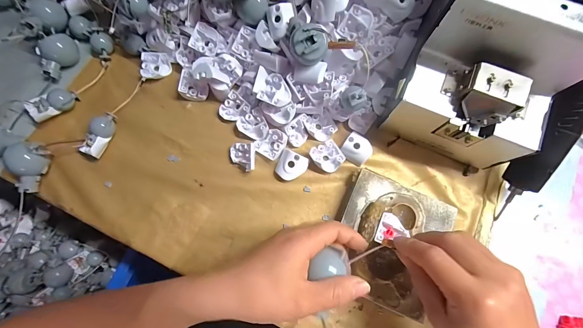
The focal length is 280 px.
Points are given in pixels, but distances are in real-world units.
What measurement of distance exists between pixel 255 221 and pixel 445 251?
0.581ft

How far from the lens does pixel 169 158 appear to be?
1.036ft

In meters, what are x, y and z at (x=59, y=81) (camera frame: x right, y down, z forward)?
(-0.284, -0.101, 0.341)

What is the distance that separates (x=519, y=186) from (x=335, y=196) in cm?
18.6

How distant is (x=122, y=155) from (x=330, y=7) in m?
0.28

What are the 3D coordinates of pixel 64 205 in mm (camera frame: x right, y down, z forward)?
(-251, 45, 308)

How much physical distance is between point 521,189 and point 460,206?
0.06 meters

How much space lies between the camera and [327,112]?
32.2 cm

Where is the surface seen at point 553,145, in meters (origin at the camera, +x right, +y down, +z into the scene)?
(0.245, -0.018, 0.261)

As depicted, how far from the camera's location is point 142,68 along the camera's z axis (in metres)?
0.34

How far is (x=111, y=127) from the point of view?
0.31 meters

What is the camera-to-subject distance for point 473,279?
177mm

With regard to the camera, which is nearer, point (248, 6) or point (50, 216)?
point (248, 6)

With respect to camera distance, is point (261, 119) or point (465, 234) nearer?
point (465, 234)

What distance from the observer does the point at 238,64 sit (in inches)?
12.70

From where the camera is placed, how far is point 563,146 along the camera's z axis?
26.0cm

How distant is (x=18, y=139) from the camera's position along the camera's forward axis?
0.31 meters

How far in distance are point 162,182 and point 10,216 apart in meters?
0.43

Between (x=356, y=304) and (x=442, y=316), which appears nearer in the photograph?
(x=442, y=316)

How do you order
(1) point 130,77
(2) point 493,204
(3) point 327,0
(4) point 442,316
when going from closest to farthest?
(4) point 442,316, (3) point 327,0, (2) point 493,204, (1) point 130,77

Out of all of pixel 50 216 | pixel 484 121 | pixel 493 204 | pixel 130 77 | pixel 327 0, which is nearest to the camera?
pixel 484 121

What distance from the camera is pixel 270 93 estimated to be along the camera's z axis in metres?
0.30

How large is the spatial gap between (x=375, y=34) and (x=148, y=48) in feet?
0.88
